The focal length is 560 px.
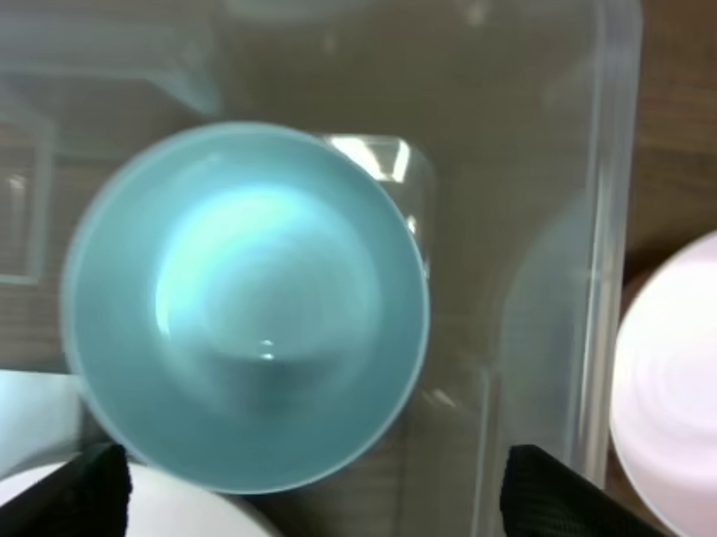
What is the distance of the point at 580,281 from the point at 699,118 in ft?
0.284

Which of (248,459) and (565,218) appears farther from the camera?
(565,218)

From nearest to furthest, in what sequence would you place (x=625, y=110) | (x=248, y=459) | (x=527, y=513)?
1. (x=527, y=513)
2. (x=248, y=459)
3. (x=625, y=110)

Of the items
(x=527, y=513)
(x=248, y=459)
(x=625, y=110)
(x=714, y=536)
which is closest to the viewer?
(x=527, y=513)

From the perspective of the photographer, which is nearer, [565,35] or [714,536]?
[714,536]

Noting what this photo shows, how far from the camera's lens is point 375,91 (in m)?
0.246

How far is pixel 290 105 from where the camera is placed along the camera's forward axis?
24.2 cm

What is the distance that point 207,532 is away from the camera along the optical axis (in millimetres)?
208

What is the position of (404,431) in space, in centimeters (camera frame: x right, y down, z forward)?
(2.0, 7.1, 24.4)

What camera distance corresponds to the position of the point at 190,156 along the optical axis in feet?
0.621

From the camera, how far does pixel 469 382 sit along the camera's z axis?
0.246m

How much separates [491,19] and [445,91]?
0.038 meters

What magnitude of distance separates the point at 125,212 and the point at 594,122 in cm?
19.9

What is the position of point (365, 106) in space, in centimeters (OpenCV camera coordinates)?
(0.2, -7.1, 24.6)

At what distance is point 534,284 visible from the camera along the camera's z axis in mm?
248

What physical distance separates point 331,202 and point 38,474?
15.4 centimetres

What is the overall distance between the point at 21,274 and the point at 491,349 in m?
0.213

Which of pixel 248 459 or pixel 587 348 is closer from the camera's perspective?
pixel 248 459

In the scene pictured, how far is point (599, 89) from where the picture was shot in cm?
25.2

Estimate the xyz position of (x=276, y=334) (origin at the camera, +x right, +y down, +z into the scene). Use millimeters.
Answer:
(-32, 26, 215)

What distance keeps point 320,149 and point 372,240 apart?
3.8 cm

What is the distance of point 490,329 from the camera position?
24.7 cm

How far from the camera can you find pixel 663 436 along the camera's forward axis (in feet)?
0.801
